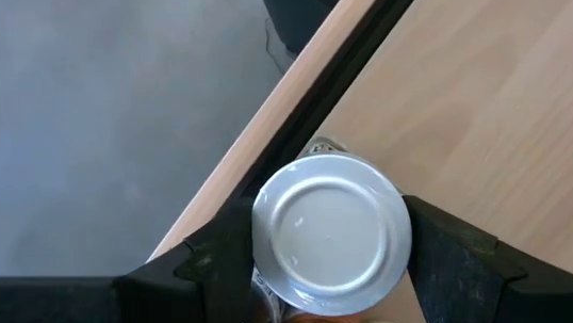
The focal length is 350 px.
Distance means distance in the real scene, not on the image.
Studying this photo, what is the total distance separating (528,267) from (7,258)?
5.025 ft

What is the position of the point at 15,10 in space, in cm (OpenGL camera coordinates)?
(-91.5, 51.2, -116.1)

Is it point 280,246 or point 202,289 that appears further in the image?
point 280,246

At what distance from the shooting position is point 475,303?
0.221ft

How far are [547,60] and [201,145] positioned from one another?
99.4 centimetres

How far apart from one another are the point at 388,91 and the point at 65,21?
1.30 metres

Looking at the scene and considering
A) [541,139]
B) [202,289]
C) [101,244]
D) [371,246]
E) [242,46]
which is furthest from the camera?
[101,244]

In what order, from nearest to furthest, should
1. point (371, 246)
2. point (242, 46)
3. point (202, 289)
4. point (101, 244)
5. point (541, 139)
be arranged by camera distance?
point (202, 289) → point (371, 246) → point (541, 139) → point (242, 46) → point (101, 244)

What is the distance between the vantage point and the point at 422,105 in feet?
0.66

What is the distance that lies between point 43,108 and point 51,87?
7.4 cm

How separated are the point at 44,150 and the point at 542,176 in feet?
4.46

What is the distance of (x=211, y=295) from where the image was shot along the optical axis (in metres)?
0.07

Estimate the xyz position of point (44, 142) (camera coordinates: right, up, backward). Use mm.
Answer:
(-809, 65, -1158)

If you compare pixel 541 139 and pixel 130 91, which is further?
pixel 130 91

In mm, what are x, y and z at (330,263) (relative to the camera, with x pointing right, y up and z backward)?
(12, -26, -90)

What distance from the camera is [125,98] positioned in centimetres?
112.0

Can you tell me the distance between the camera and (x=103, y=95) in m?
1.13

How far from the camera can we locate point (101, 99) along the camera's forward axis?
1.13 meters

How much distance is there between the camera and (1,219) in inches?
46.64

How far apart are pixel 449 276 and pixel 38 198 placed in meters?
1.40

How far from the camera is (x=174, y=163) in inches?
43.57

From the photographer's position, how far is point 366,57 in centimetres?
20.9

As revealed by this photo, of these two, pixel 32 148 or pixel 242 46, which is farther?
pixel 32 148
